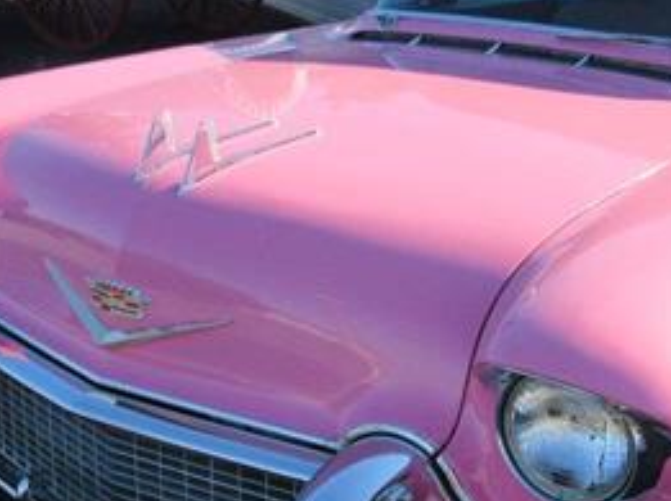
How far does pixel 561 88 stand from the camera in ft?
9.01

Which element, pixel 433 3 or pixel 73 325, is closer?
pixel 73 325

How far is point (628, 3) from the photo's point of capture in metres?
3.17

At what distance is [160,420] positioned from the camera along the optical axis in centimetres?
207

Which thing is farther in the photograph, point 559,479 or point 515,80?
point 515,80

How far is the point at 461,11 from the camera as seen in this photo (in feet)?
11.2

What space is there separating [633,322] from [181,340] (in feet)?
2.61

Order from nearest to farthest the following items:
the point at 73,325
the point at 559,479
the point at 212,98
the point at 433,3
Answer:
the point at 559,479, the point at 73,325, the point at 212,98, the point at 433,3

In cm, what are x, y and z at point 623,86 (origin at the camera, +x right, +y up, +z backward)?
(68, 39, -276)

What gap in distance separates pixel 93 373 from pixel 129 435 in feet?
0.44

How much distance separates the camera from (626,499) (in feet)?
5.50

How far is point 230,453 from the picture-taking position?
6.48ft

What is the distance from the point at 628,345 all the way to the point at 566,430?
0.16 m

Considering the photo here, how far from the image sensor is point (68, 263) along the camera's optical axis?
2270 millimetres

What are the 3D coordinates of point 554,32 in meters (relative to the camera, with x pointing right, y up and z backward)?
(0.59, 0.59, -3.17)

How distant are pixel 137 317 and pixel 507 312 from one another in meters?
0.70

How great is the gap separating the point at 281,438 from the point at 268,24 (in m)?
9.84

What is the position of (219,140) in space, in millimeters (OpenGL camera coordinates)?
(-230, 223, -2416)

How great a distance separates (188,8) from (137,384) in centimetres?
998

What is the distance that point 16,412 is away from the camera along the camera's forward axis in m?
2.40

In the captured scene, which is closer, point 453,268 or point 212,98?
point 453,268

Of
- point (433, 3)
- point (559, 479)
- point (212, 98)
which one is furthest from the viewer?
point (433, 3)

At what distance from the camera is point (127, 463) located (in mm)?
2150
